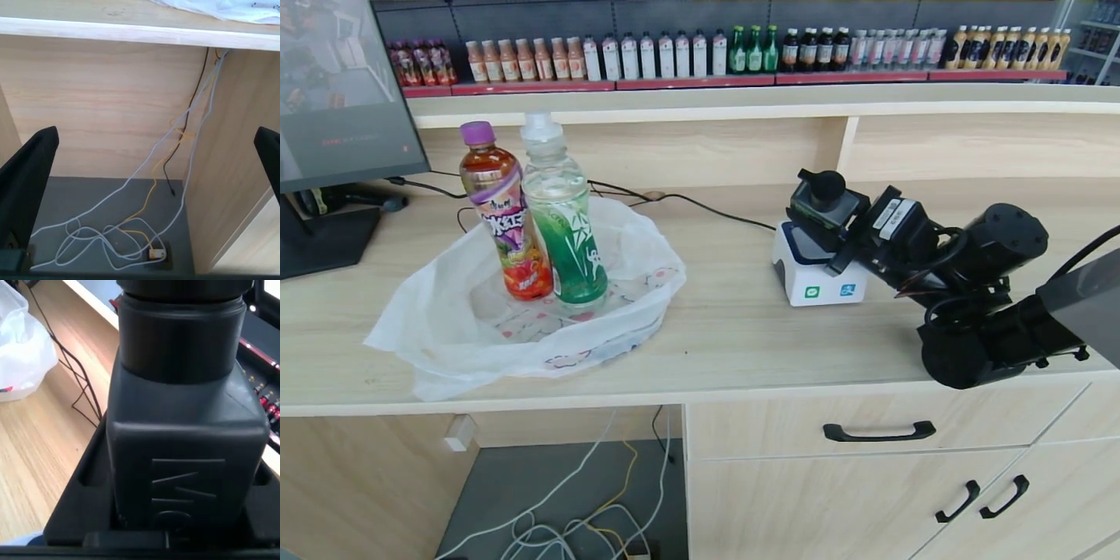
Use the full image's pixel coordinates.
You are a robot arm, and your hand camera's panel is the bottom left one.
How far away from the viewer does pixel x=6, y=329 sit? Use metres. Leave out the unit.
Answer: 0.331
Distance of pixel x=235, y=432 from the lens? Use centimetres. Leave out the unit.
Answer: 5.5
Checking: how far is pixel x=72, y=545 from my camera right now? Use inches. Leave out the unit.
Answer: 2.5
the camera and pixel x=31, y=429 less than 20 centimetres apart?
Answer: Nope.
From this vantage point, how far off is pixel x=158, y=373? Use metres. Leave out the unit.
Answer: 0.065
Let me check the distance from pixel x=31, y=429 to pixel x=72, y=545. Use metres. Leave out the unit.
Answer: 0.279
